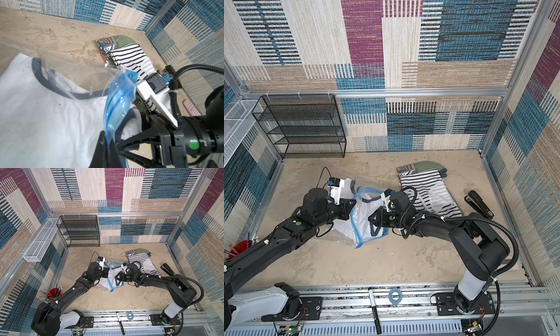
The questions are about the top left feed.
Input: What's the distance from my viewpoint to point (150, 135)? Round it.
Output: 6 inches
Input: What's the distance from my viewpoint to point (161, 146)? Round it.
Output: 6 inches
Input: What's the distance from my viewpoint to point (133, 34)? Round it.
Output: 25 inches
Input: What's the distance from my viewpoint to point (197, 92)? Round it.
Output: 23 inches
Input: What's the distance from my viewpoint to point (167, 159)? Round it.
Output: 6 inches
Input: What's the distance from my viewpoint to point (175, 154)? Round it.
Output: 6 inches
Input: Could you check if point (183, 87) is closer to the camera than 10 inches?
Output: no
